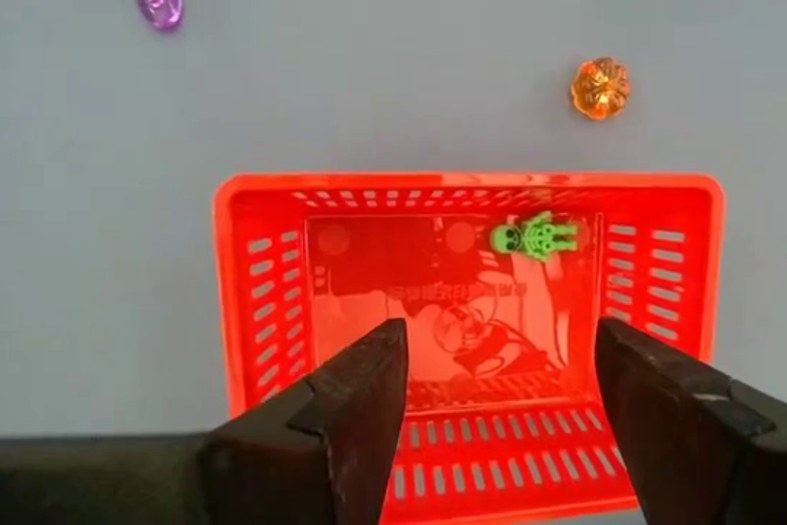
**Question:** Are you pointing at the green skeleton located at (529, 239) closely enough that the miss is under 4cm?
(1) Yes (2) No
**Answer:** (1) Yes

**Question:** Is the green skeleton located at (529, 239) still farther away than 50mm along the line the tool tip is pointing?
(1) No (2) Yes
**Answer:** (2) Yes

